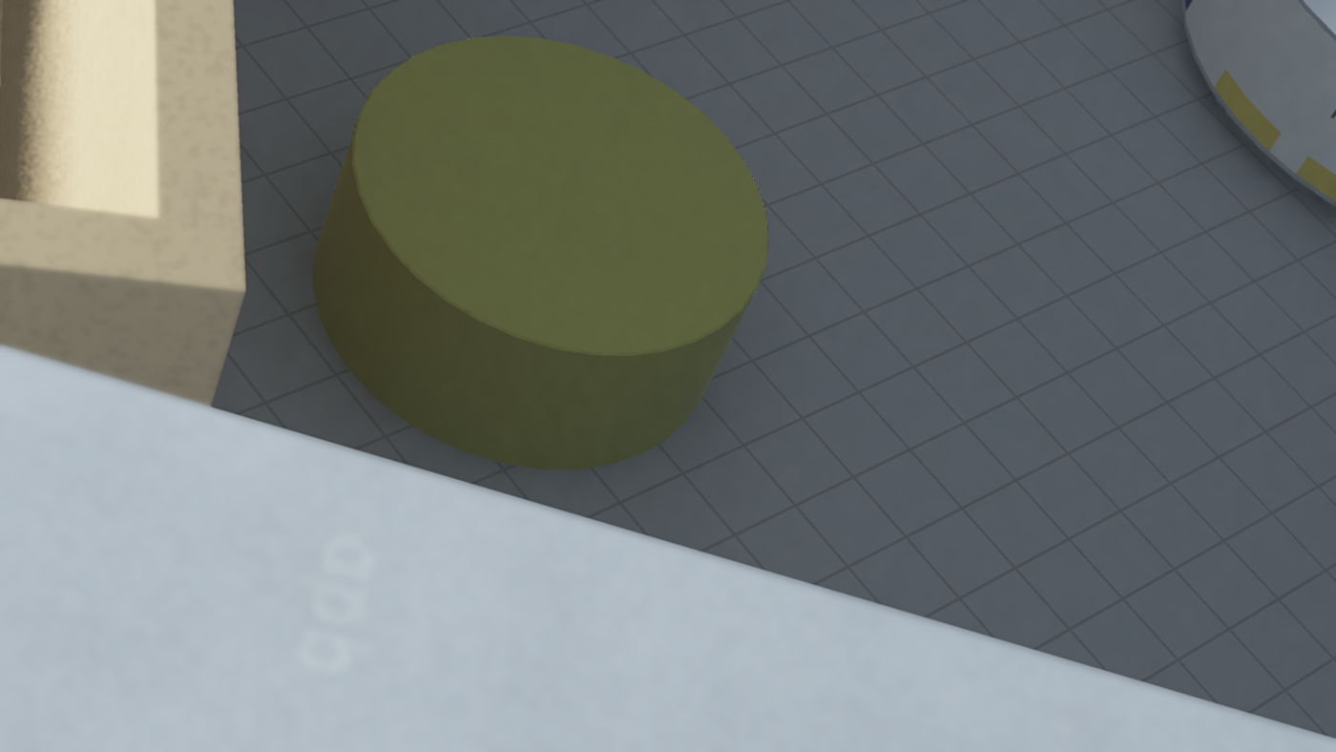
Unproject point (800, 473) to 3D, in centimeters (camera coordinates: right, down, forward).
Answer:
(1.9, 1.4, 39.5)

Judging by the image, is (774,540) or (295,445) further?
(774,540)

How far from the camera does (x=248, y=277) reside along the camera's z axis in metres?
0.387

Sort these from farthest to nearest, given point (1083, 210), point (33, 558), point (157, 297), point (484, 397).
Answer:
1. point (1083, 210)
2. point (484, 397)
3. point (157, 297)
4. point (33, 558)

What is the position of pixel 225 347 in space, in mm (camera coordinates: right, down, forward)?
(-36, -2, 228)

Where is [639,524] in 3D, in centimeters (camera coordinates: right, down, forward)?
(-0.4, 2.0, 38.0)

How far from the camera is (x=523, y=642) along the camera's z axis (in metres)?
0.162

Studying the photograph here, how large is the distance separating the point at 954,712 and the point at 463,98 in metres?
0.230

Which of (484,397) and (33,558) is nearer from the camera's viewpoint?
(33,558)

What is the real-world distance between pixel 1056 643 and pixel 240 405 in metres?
0.118

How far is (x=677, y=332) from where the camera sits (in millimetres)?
370

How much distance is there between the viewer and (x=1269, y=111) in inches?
18.41

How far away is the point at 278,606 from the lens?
158mm

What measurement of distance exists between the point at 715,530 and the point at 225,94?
16.0 cm

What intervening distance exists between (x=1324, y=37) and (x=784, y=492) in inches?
5.18

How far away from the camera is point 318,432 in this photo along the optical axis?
373mm

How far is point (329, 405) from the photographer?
1.235 feet

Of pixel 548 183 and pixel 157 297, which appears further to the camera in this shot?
pixel 548 183

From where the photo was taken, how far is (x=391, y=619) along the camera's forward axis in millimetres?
160

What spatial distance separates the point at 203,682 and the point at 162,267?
7.4 cm

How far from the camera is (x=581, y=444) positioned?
1.240 ft

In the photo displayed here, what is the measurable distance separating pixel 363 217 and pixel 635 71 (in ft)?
0.177

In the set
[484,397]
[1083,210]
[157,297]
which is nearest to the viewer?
[157,297]
